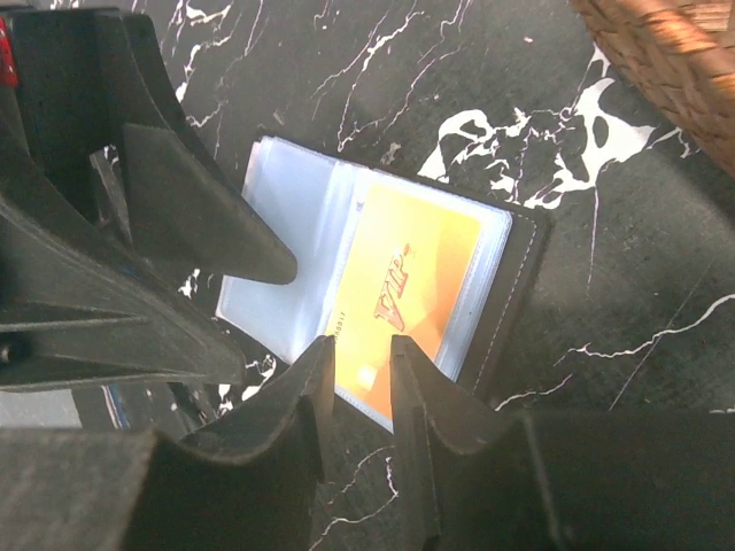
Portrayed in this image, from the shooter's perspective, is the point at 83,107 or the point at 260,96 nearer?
the point at 83,107

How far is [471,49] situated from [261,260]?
119 mm

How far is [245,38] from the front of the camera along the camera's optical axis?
0.265m

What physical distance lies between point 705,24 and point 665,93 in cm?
4.0

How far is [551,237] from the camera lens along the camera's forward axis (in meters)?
0.171

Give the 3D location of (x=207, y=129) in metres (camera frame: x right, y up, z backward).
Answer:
(-0.092, 0.084, -0.285)

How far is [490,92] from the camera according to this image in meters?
0.183

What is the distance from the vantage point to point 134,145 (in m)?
0.194

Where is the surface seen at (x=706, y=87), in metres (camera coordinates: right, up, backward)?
(0.058, 0.032, -0.084)

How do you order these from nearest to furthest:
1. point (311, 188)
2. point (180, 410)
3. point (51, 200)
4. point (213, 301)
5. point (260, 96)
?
1. point (51, 200)
2. point (311, 188)
3. point (260, 96)
4. point (213, 301)
5. point (180, 410)

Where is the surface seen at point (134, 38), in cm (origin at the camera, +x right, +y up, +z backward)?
(-8.6, 8.7, -18.3)

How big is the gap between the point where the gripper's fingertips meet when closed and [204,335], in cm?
4.9

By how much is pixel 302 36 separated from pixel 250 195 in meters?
0.081

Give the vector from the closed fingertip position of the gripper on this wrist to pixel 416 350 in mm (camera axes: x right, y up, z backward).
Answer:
(14, 2, 25)

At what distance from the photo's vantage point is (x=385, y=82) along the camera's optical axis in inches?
8.32

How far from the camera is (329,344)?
13.3cm

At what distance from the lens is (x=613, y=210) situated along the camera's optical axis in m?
0.159

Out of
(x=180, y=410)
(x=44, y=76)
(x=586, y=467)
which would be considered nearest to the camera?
(x=586, y=467)

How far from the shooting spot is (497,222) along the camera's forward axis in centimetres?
17.3

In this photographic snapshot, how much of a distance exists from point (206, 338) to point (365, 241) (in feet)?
0.260

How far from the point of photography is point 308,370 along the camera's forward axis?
0.359 ft

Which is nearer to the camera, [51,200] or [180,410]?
[51,200]

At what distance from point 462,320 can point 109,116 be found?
0.156 meters

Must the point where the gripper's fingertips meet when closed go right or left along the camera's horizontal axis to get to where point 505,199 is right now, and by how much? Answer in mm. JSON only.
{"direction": "right", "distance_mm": 52}

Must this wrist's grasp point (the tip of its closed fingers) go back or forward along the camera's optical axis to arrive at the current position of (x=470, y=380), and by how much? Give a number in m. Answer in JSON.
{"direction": "forward", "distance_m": 0.031}

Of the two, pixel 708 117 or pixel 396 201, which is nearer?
pixel 708 117

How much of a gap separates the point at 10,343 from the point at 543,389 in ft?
0.578
